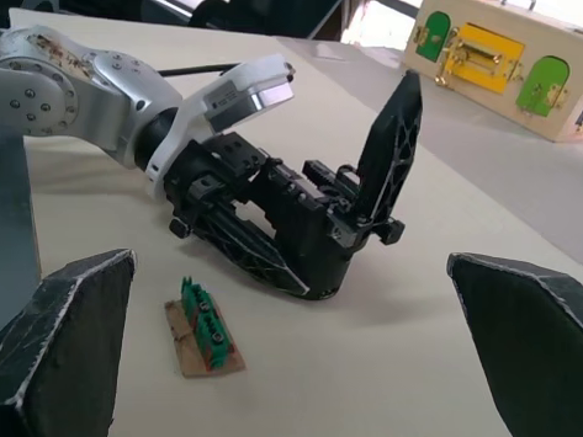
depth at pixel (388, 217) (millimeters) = 265
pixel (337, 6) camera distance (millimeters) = 1254
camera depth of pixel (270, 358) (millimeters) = 242
